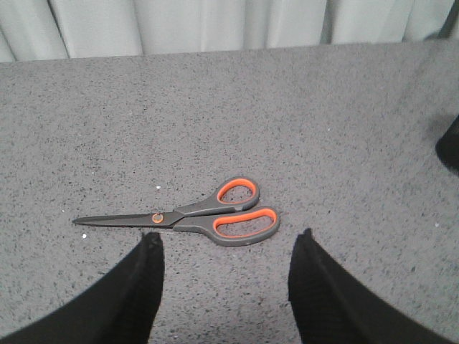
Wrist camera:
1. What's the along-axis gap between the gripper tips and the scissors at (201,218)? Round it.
8 inches
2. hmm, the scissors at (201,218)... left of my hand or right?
left
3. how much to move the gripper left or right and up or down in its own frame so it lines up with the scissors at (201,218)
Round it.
left: 1 inch, then down: 4 inches
